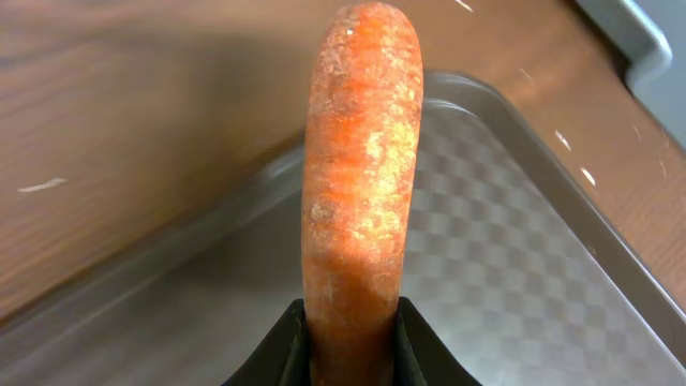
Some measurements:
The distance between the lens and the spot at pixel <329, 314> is 3.1in.
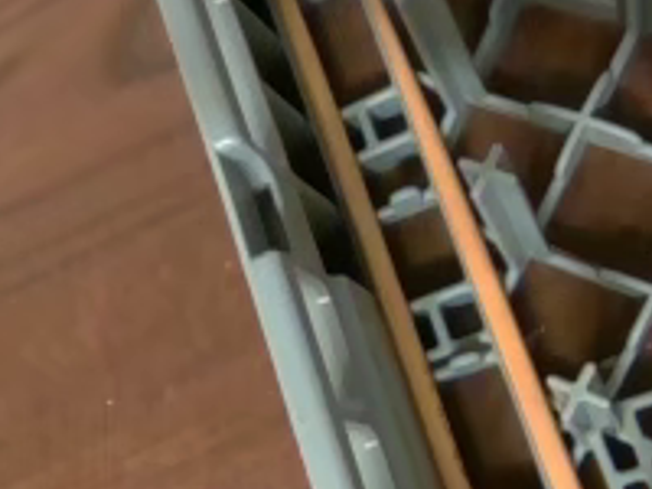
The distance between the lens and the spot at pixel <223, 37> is 11.4in.
